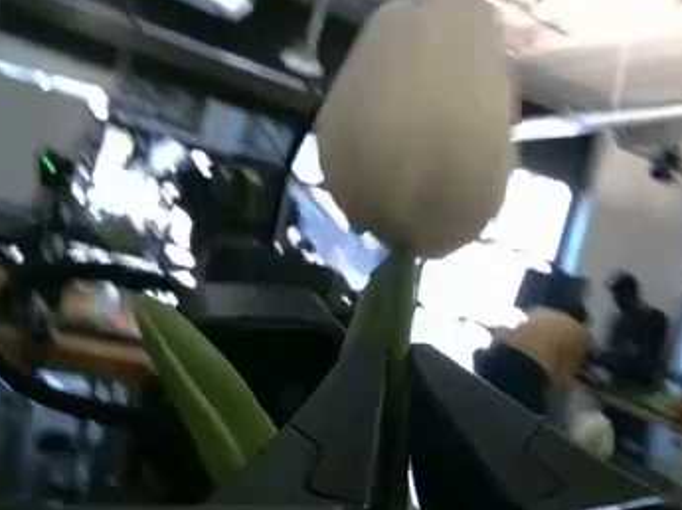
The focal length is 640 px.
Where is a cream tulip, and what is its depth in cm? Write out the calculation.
Location: (416, 151)
Endpoints: (400, 2), (436, 256)
Size in pixels = √((436 − 400)² + (256 − 2)²) = 257 px
Actual size ≈ 4.3 cm
Depth = focal length × actual size / size in pixels = 640 × 4.3 / 257 = 10.7 cm
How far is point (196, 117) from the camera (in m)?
4.127
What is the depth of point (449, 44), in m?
0.102
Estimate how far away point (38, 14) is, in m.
3.809
